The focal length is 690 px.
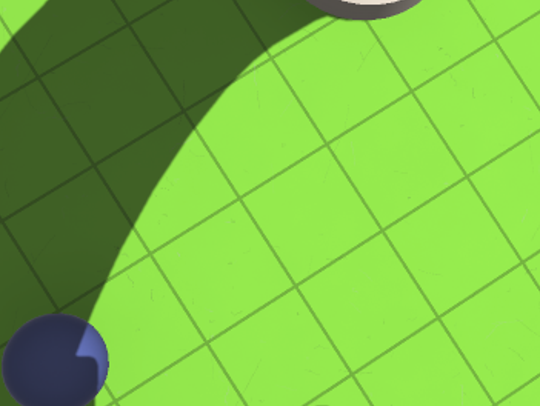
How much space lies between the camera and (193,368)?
0.312m

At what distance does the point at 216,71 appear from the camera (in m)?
0.334

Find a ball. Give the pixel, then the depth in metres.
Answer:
(54, 363), 0.270 metres

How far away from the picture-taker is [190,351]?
31.3 cm

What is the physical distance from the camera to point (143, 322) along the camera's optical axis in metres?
0.315

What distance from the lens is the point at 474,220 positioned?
0.326m

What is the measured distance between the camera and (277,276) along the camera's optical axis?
0.319 metres

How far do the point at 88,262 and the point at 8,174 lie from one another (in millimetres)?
55

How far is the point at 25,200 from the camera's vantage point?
1.058ft

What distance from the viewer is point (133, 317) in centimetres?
31.5

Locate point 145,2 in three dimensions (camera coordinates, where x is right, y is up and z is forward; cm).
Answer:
(-5.9, 9.4, 33.8)

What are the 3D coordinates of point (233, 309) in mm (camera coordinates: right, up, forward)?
(-17, -49, 317)
